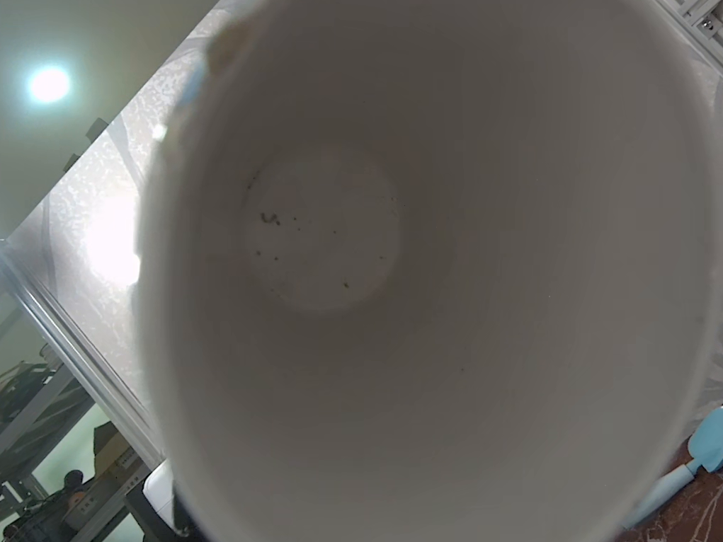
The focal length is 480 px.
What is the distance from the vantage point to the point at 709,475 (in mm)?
547

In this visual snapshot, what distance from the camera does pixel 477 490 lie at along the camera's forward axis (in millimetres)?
80

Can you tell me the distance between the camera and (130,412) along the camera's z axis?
841 millimetres

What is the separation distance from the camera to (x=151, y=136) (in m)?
0.830

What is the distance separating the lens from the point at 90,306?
867mm

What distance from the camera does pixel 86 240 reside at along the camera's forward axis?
0.864 metres

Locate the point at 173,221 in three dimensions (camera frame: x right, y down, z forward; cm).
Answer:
(-1.9, -0.5, 5.3)

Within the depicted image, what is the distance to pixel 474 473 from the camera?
83 millimetres

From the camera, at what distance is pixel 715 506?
1.679 feet

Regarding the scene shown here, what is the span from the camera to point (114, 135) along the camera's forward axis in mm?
846

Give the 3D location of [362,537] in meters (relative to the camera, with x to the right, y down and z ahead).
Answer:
(0.001, 0.034, 0.070)
